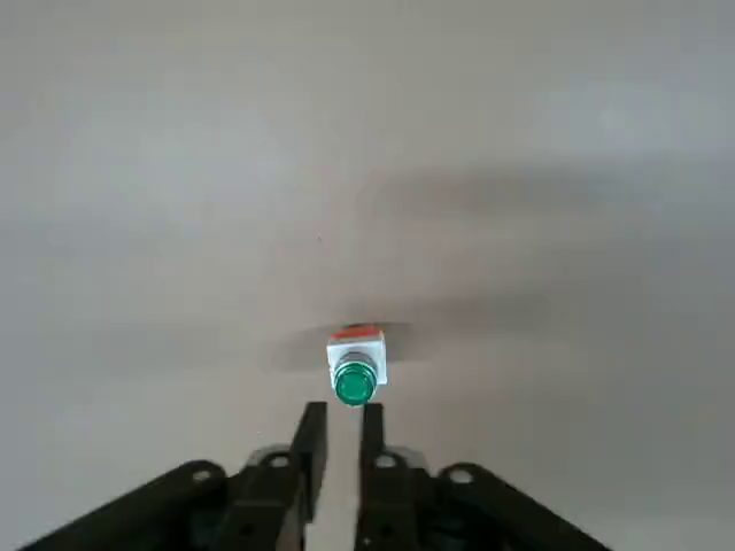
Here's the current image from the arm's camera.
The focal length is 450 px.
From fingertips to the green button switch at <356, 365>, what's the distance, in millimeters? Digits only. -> 109
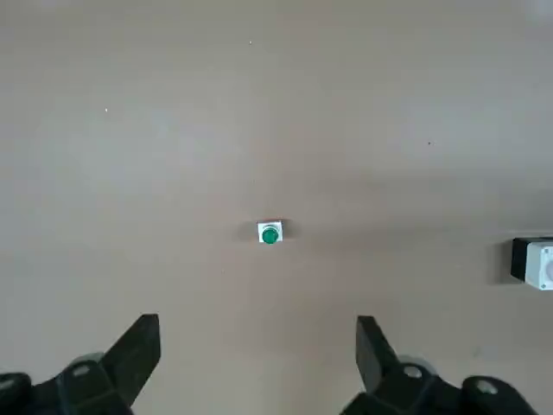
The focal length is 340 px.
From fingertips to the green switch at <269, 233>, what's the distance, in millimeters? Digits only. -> 345
